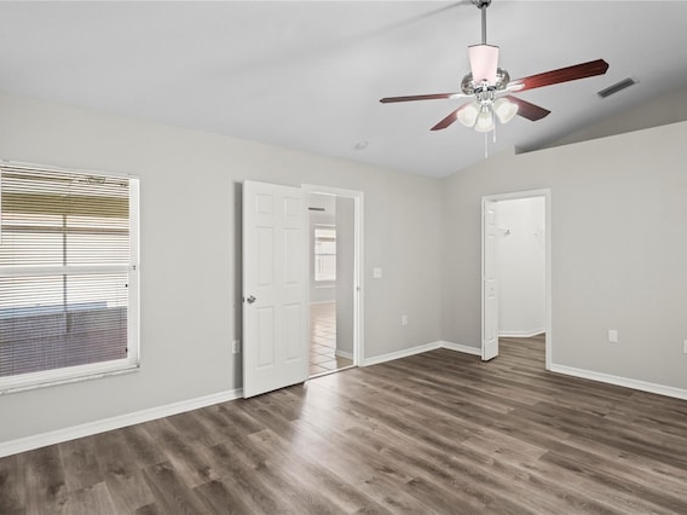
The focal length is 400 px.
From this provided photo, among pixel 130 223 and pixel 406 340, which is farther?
pixel 406 340

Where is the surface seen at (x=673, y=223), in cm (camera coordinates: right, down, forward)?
(327, -34, 387)

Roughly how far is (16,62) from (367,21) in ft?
7.24

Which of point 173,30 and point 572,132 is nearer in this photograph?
point 173,30

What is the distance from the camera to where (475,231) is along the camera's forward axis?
5.63m

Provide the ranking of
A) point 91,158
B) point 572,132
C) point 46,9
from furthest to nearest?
1. point 572,132
2. point 91,158
3. point 46,9

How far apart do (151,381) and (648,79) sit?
544cm

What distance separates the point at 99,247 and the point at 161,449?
63.9 inches

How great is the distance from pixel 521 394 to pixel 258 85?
12.3ft

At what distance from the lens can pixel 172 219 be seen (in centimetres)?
359

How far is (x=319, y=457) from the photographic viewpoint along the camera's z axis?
2794 mm

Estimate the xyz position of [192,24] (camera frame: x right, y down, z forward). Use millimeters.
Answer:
(-888, -1379, 2428)

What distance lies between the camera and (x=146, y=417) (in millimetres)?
3450

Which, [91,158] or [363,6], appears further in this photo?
[91,158]

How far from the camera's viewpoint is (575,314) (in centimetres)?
458

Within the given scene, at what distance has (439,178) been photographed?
19.6ft

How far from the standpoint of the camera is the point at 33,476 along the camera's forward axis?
8.63 feet

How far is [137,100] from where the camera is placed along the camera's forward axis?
3.18m

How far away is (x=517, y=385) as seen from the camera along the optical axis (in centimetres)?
426

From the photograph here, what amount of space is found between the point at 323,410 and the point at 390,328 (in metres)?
2.02

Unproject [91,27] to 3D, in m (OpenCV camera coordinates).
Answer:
(-1.43, -1.31, 2.35)

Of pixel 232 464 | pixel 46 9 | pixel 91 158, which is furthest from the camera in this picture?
pixel 91 158

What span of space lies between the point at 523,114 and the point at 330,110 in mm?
1795
